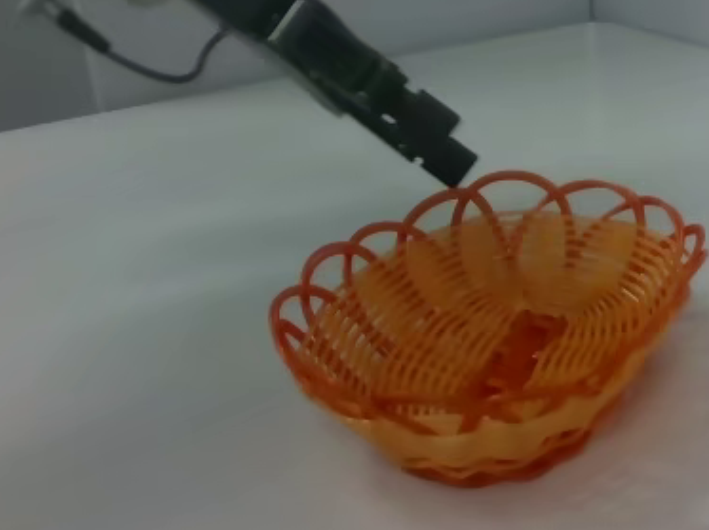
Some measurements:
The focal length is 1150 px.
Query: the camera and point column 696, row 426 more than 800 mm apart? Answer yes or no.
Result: No.
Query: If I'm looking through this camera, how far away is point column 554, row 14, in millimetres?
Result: Maybe 921 mm.
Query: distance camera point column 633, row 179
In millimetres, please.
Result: About 573 mm.
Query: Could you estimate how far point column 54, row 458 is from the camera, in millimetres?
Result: Its depth is about 392 mm.
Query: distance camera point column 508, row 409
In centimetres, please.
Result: Depth: 30.3 cm.
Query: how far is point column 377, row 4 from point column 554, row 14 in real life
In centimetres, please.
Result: I'd say 15.1 cm.
